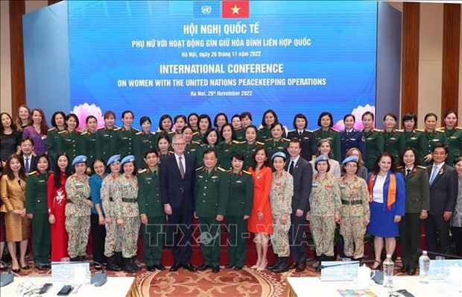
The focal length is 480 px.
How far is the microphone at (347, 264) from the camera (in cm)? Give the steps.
Edges: (320, 265), (367, 263)
Real span across the view ~ 31.5 cm
Span in pixels = sqrt((367 - 320)**2 + (265 - 263)**2) = 47 px
Depth = focal length * real span / span in pixels = 480 * 31.5 / 47 = 321.7 cm
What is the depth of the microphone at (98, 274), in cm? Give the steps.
Edges: (96, 263), (96, 286)
Real span across the view ~ 15.4 cm
Span in pixels = 286 - 263 = 23 px
Depth = focal length * real span / span in pixels = 480 * 15.4 / 23 = 321.4 cm
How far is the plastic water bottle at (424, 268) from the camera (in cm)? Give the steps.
Edges: (425, 250), (422, 282)
Real span across the view ~ 21.6 cm
Span in pixels = sqrt((425 - 422)**2 + (282 - 250)**2) = 32 px
Depth = focal length * real span / span in pixels = 480 * 21.6 / 32 = 324.0 cm
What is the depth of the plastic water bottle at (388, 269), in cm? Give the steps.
Edges: (388, 254), (388, 287)
Real span across the view ~ 21.9 cm
Span in pixels = 287 - 254 = 33 px
Depth = focal length * real span / span in pixels = 480 * 21.9 / 33 = 318.5 cm
